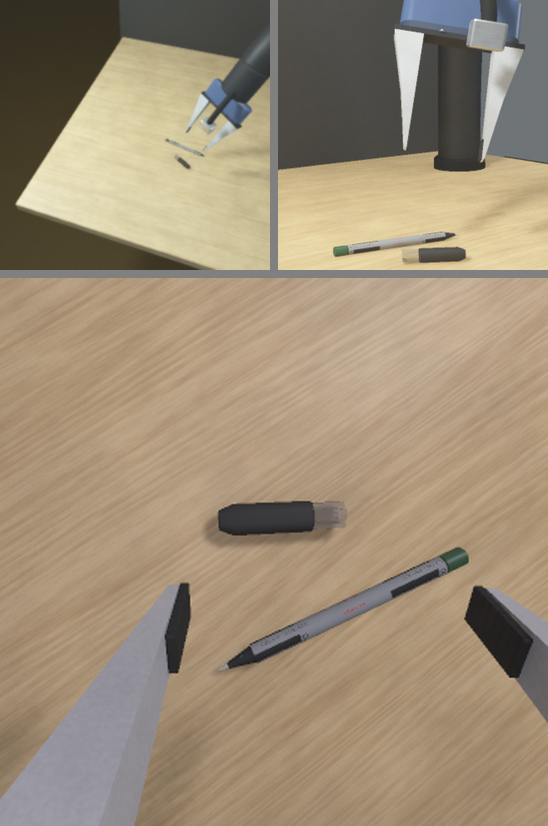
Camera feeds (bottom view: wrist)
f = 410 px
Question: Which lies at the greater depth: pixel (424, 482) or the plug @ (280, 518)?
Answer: Pixel (424, 482)

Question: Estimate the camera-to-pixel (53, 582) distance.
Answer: ~164 mm

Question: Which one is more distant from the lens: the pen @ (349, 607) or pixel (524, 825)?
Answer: Pixel (524, 825)

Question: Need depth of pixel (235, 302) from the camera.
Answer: ~175 mm

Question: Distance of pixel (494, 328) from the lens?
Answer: ~205 mm

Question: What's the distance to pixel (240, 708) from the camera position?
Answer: ~186 mm

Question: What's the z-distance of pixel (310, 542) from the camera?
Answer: ~189 mm

